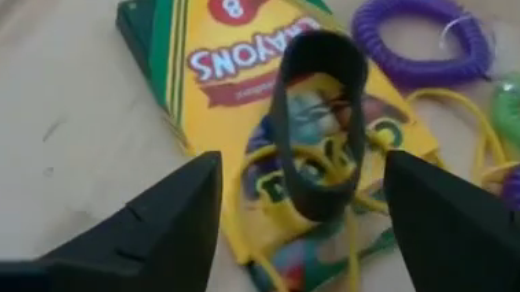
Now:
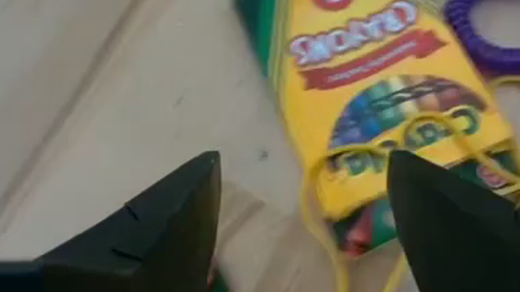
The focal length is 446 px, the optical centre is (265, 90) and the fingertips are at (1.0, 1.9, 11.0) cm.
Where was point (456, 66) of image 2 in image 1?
[372, 79]
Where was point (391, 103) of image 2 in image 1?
[309, 118]
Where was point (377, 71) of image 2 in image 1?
[289, 87]
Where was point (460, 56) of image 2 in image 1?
[374, 70]
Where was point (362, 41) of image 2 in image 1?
[269, 56]
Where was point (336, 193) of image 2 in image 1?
[259, 227]
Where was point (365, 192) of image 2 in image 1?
[289, 224]
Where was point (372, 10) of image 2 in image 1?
[277, 25]
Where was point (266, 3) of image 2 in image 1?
[161, 16]
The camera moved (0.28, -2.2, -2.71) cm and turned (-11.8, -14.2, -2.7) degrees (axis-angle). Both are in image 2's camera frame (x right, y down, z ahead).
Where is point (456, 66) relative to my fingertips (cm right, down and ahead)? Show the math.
Same point in image 1: (372, 79)
Lens distortion: small
Without the rotation = (372, 79) rotated by (11.8, 14.2, 2.7) degrees = (507, -12)
Disparity in y = -12 − 66 = -78 px
Pixels from centre = -12 − 90 = -102 px
Depth = (focal length × move down − pixels from centre × move ahead) ÷ disparity = (446 × (-2.2) − (-102) × (-2.71)) ÷ (-78) = (-981.2 − 276.42) ÷ (-78) = -1257.62 ÷ (-78) = 16.1 cm
Right of the camera = (x − centre x) × depth ÷ focal length = (456 − 265) × 16.1 ÷ 446 = 6.9 cm
Down from the camera = (y − centre y) × depth ÷ focal length = (66 − 90) × 16.1 ÷ 446 = -0.9 cm
Offset = (right, down, depth) − fingertips = (6.9, -0.9, 16.1) − (1.0, 1.9, 11.0) = (5.9, -2.8, 5.1) cm
Would the fingertips close on that exact spot? no
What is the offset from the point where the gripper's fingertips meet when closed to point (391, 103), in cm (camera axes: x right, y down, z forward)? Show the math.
Same point in image 1: (309, 118)
Lens distortion: small
Without the rotation = (309, 118) rotated by (11.8, 14.2, 2.7) degrees = (428, 29)
Disparity in y = 29 − 103 = -74 px
Pixels from centre = 29 − 90 = -61 px
Depth = (focal length × move down − pixels from centre × move ahead) ÷ disparity = (446 × (-2.2) − (-61) × (-2.71)) ÷ (-74) = (-981.2 − 165.31) ÷ (-74) = -1146.51 ÷ (-74) = 15.5 cm
Right of the camera = (x − centre x) × depth ÷ focal length = (391 − 265) × 15.5 ÷ 446 = 4.4 cm
Down from the camera = (y − centre y) × depth ÷ focal length = (103 − 90) × 15.5 ÷ 446 = 0.5 cm
Offset = (right, down, depth) − fingertips = (4.4, 0.5, 15.5) − (1.0, 1.9, 11.0) = (3.4, -1.4, 4.5) cm
Would the fingertips close on that exact spot? no
